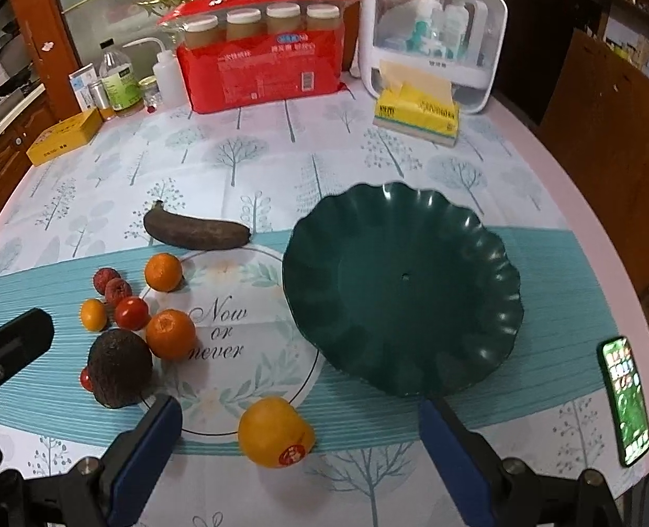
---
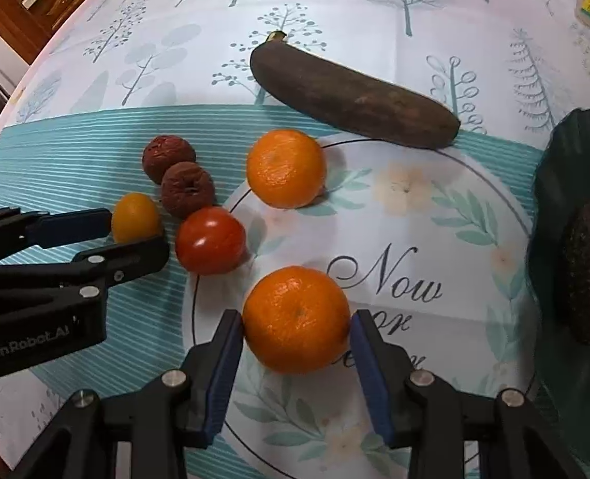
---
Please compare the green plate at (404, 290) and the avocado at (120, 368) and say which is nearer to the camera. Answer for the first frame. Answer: The avocado.
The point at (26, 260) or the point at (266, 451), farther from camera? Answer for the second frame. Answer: The point at (26, 260).
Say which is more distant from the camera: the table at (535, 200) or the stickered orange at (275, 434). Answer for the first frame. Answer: The table.
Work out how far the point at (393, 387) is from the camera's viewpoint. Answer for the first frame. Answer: 0.227 m.
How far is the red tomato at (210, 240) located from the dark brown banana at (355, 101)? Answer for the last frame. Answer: 0.098 m.
